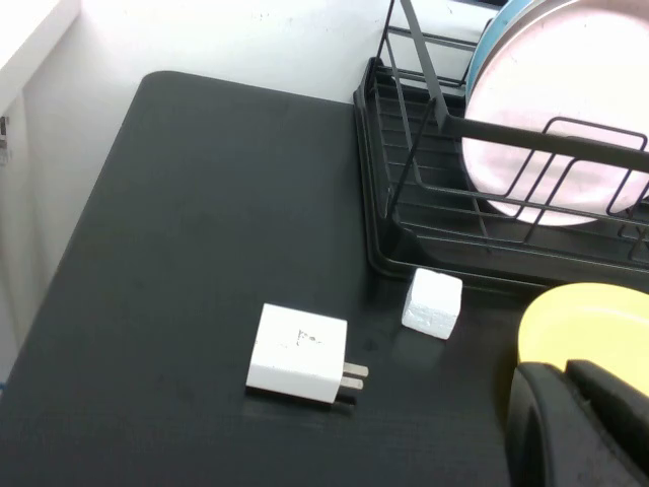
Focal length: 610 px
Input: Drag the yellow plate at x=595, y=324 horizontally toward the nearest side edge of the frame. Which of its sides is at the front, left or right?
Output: right
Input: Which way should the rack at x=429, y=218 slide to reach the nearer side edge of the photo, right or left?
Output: right
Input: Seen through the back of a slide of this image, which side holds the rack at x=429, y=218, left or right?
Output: left
